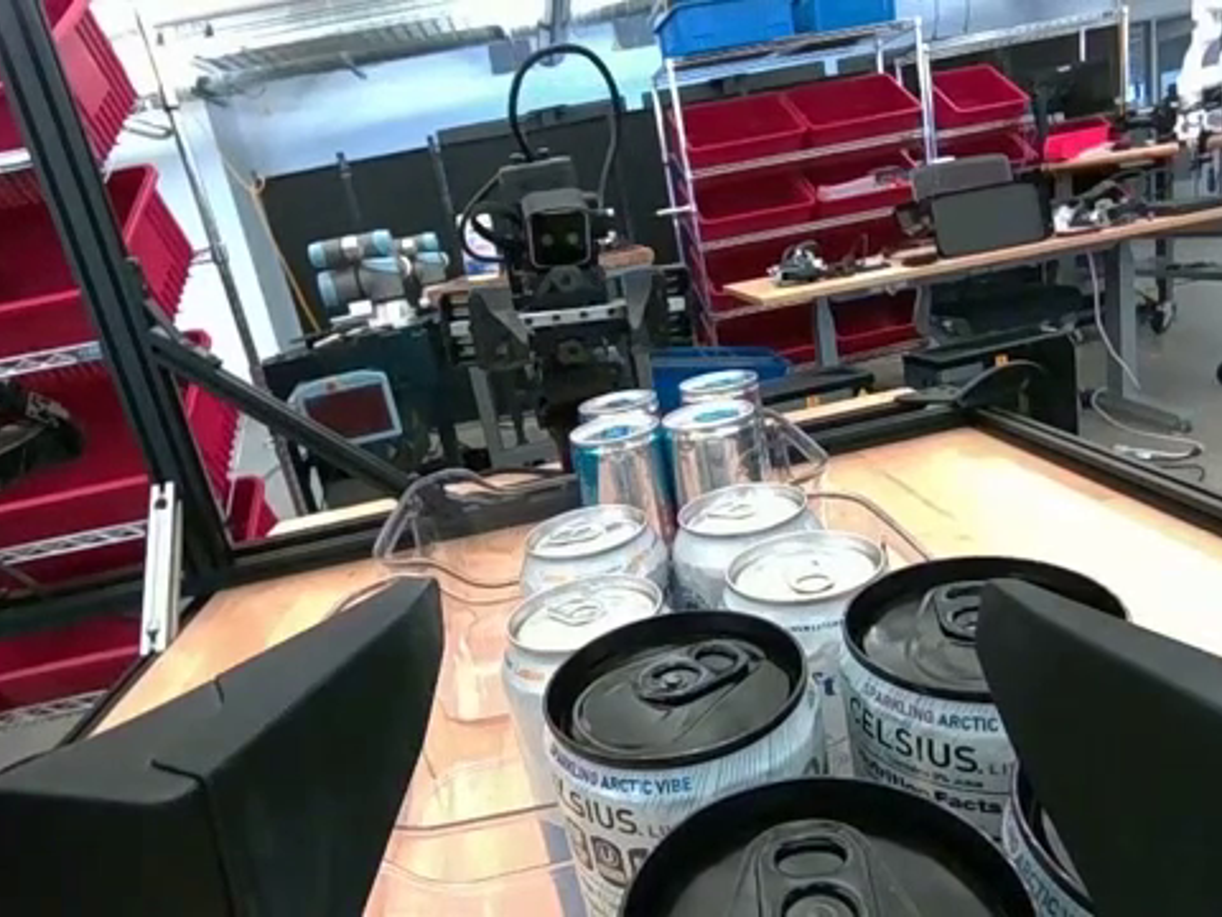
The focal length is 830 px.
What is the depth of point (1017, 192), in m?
2.776
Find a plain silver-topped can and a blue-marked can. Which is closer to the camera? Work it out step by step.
Plain silver-topped can: at (742, 513), depth ≈ 34.3 cm
Blue-marked can: at (617, 457), depth ≈ 46.1 cm
Comparison: 34.3 < 46.1
Answer: plain silver-topped can
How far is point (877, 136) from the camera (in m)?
3.357
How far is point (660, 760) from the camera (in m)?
0.152
